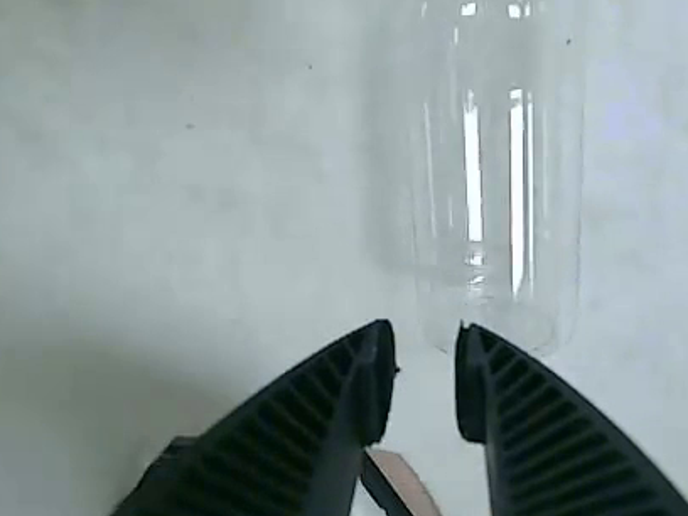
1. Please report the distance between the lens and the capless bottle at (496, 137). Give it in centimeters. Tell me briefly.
In camera coordinates, the capless bottle at (496, 137) has a depth of 19.8 cm.
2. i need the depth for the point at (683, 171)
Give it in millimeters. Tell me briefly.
Along the camera's viewing axis, the point at (683, 171) is 194 mm out.
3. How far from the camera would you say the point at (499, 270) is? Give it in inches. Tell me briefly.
From the viewpoint of this photo, the point at (499, 270) is 8.4 in away.
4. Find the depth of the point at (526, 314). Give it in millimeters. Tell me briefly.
In camera coordinates, the point at (526, 314) has a depth of 217 mm.
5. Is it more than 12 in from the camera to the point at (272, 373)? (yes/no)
no
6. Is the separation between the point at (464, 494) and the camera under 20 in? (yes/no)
yes
